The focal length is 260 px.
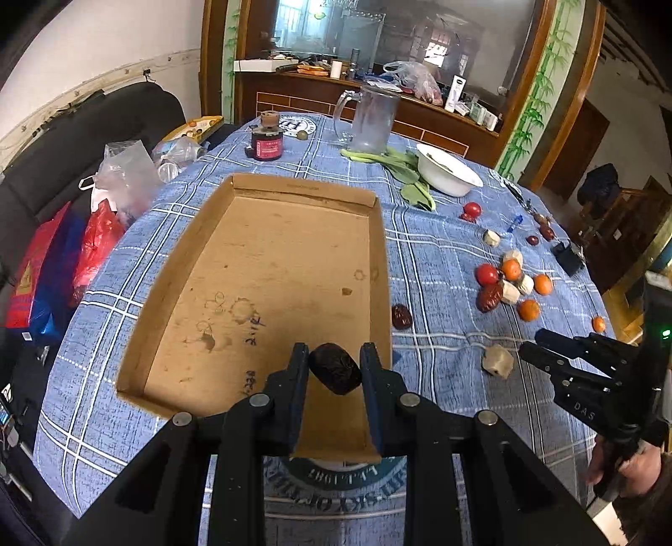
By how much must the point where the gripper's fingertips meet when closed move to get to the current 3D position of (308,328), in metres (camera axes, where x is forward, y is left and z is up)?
(0.099, 0.024, -0.007)

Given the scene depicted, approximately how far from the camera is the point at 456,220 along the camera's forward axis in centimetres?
37.6

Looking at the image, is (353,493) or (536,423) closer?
(353,493)

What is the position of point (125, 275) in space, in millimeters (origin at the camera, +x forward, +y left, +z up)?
(217, 232, 8)

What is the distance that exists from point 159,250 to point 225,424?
270 millimetres

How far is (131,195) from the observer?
510 mm

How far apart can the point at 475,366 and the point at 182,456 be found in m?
0.267

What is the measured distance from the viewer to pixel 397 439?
64 millimetres

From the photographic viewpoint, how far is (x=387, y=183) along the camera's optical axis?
40.9 centimetres

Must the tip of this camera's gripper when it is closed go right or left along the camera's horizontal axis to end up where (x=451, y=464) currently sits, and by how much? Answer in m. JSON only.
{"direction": "right", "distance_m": 0.029}

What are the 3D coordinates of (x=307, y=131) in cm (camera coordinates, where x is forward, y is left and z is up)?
(52.2, 6.4, 34.9)

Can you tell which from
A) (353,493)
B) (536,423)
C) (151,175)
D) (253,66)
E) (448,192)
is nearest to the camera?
(353,493)

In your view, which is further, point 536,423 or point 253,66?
point 253,66

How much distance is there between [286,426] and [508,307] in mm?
341

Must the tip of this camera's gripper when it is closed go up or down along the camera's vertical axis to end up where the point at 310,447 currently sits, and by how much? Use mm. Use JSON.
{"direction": "down", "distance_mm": 90}

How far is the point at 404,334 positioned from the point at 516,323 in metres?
0.179

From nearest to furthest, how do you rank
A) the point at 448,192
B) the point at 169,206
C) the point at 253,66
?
1. the point at 169,206
2. the point at 448,192
3. the point at 253,66

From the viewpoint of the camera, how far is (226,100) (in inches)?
43.85

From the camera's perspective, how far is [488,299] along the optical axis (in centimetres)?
27.4

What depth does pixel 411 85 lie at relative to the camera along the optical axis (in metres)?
0.794

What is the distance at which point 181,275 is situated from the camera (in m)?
0.228

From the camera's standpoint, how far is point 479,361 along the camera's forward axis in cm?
23.8

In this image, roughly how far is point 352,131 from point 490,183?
385 millimetres

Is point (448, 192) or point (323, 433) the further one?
point (448, 192)

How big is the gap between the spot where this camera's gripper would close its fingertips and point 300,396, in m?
0.048

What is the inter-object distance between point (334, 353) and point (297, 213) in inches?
10.02

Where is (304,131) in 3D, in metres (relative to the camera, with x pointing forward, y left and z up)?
(0.487, 0.066, 0.326)
